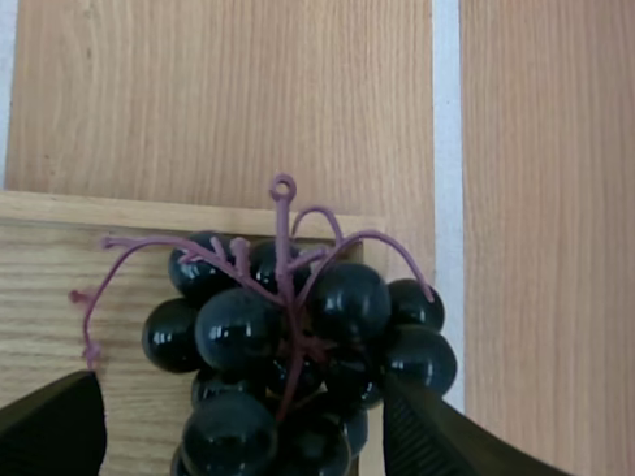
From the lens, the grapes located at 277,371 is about thirteen centimetres away.
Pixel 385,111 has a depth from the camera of twenty centimetres.
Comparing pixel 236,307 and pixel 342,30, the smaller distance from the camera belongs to pixel 236,307.
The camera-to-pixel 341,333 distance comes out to twelve centimetres.
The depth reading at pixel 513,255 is twenty centimetres.
